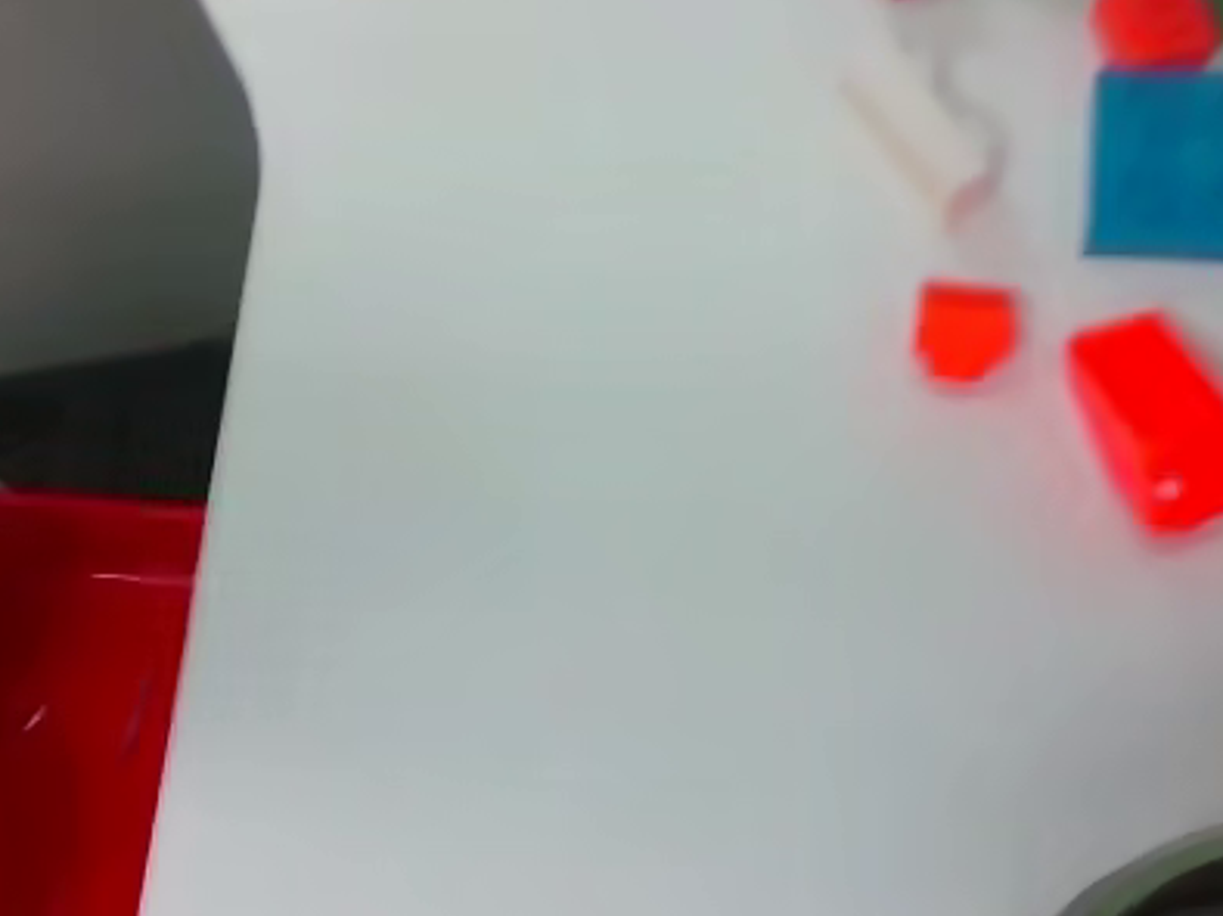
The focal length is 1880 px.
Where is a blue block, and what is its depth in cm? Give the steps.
Position in the image: (1190, 141)
Edge pixels: (1185, 259), (1195, 73)
Size in the image = √((1195 − 1185)² + (259 − 73)²) = 186 px
True size ≈ 3.2 cm
Distance from the camera = focal length × true size ÷ size in the image = 1880 × 3.2 ÷ 186 = 32.3 cm
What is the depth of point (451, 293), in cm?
33.1
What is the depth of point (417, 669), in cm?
31.1
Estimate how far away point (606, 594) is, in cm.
31.2
